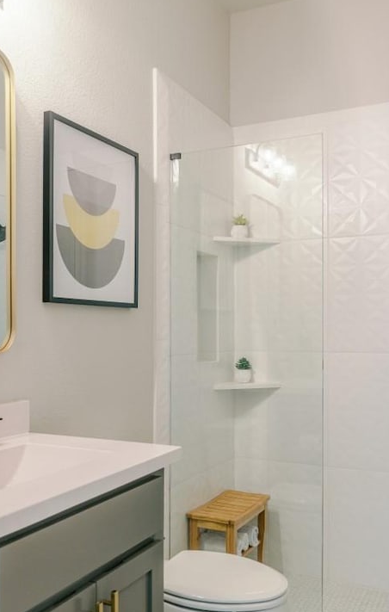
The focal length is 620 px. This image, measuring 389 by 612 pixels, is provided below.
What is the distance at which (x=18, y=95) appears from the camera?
177cm

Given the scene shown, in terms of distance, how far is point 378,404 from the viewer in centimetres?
285

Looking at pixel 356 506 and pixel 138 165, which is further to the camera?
pixel 356 506

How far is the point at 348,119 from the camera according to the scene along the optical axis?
301 centimetres

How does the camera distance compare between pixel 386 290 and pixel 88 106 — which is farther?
pixel 386 290

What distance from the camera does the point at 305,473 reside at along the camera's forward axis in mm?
2470

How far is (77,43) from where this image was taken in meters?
2.04

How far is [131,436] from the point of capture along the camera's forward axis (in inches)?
90.2

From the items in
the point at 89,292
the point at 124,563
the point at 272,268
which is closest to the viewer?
the point at 124,563

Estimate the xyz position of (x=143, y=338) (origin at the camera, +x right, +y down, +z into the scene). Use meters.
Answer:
(-0.20, 0.13, 2.38)

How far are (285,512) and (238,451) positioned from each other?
33 cm

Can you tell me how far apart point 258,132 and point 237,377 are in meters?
1.36

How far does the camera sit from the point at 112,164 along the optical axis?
2.19 metres

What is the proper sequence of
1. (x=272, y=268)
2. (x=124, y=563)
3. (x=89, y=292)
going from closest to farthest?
(x=124, y=563), (x=89, y=292), (x=272, y=268)

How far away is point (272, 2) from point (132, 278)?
179 centimetres

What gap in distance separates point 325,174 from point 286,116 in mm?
389

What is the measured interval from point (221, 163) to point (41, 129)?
36.1 inches

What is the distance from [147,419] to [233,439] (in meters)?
0.49

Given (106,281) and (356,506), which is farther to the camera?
(356,506)

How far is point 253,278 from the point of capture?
8.31ft

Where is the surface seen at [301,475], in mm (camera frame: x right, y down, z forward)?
(438, 693, 2478)

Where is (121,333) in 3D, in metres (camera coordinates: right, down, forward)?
(-0.26, 0.10, 2.25)

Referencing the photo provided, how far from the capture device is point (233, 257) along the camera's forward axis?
8.40 feet
